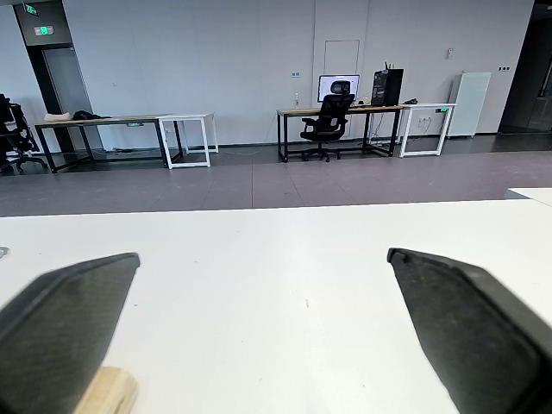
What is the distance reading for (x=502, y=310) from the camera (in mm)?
54

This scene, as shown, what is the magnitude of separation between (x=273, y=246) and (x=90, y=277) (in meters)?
0.247

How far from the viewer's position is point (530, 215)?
0.370m

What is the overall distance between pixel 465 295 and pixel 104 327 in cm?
9.8

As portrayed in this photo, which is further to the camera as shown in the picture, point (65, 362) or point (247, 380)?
point (247, 380)

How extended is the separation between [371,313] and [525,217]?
1.055 ft

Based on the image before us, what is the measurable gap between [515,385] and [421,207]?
0.395 metres

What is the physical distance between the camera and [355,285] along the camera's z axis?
24.9cm

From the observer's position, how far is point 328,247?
0.309 metres

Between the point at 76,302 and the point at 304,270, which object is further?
the point at 304,270

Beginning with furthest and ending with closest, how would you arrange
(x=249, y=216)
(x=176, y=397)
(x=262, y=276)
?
1. (x=249, y=216)
2. (x=262, y=276)
3. (x=176, y=397)

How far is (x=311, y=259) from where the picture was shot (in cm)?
28.9

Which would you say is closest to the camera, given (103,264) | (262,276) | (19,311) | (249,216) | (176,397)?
(19,311)

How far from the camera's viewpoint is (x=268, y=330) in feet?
0.680

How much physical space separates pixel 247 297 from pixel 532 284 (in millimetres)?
270

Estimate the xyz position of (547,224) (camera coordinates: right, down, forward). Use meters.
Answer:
(0.366, 0.000, 0.345)

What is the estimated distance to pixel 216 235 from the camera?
13.37 inches

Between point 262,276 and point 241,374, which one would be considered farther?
point 262,276

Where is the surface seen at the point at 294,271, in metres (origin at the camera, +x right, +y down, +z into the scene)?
(0.022, 0.048, 0.271)

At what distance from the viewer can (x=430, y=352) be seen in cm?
7.7

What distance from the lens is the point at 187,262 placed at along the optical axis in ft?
0.960

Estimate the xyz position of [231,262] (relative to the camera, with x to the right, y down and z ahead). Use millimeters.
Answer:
(-46, 42, 287)
